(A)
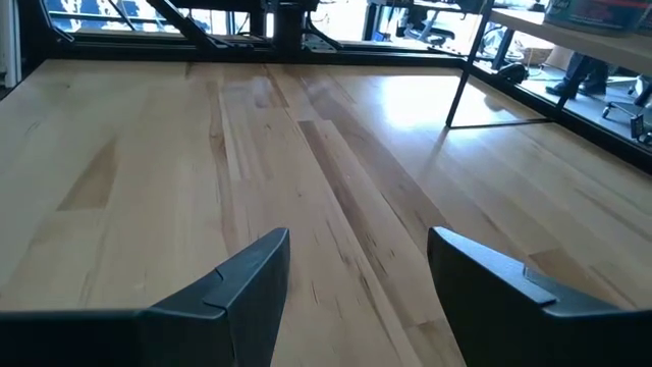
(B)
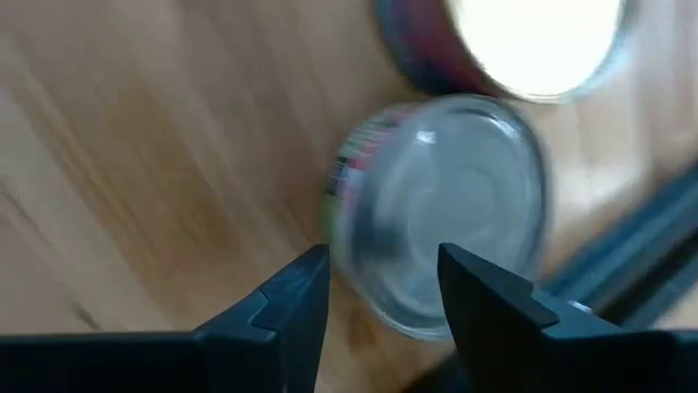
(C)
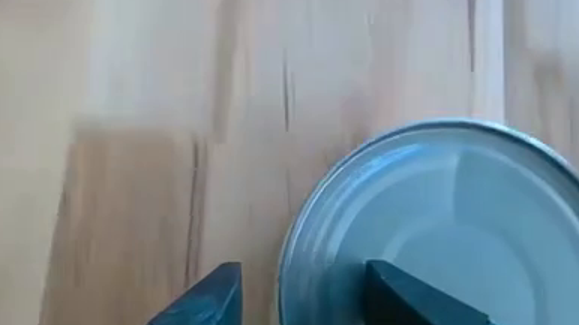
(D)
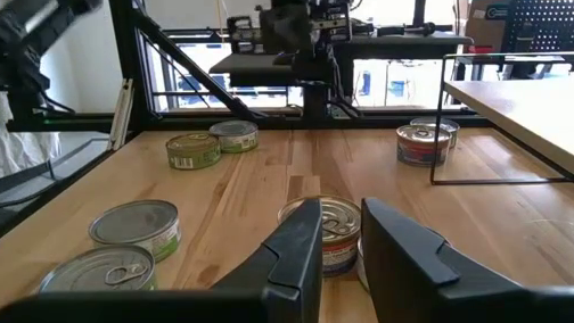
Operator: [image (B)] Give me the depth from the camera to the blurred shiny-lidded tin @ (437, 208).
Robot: The blurred shiny-lidded tin @ (437, 208) appears at a camera distance of 4.6 in.
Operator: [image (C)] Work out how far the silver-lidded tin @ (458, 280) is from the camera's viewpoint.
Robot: Seen from the camera, the silver-lidded tin @ (458, 280) lies at a depth of 4.4 in.
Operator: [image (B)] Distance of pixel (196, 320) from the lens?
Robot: The camera sees pixel (196, 320) at a depth of 4.9 in.
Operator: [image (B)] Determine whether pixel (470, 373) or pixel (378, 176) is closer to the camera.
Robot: Comparing how far pixel (470, 373) and pixel (378, 176) are from the camera, the nearer is pixel (470, 373).
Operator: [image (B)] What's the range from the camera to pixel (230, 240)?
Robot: The camera sees pixel (230, 240) at a depth of 4.8 in.
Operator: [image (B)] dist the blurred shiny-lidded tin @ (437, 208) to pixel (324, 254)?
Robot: The blurred shiny-lidded tin @ (437, 208) and pixel (324, 254) are 1.7 in apart.
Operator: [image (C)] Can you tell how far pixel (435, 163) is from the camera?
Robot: The camera's distance to pixel (435, 163) comes out to 4.6 in.
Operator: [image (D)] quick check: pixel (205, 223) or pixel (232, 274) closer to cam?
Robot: Between pixel (205, 223) and pixel (232, 274), the one closer to the camera is pixel (232, 274).
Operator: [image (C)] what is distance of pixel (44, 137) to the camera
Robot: The distance between the lens and pixel (44, 137) is 4.8 in.
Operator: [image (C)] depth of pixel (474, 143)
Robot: From where the picture was taken, pixel (474, 143) is about 4.7 in away.
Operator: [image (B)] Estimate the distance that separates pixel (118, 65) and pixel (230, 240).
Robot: Measured in 3D, the distance from pixel (118, 65) to pixel (230, 240) is 2.4 in.
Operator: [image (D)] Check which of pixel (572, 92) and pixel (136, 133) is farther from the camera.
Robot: Seen from the camera, of pixel (572, 92) and pixel (136, 133) the further one is pixel (136, 133).
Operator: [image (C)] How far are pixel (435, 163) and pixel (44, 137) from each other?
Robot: The straight-line distance between pixel (435, 163) and pixel (44, 137) is 3.8 in.
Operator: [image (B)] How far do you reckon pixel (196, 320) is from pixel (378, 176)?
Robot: The Euclidean distance from pixel (196, 320) to pixel (378, 176) measures 3.2 in.
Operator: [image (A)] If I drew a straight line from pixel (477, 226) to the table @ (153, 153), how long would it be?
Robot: The distance separating pixel (477, 226) and the table @ (153, 153) is roughly 12.1 in.
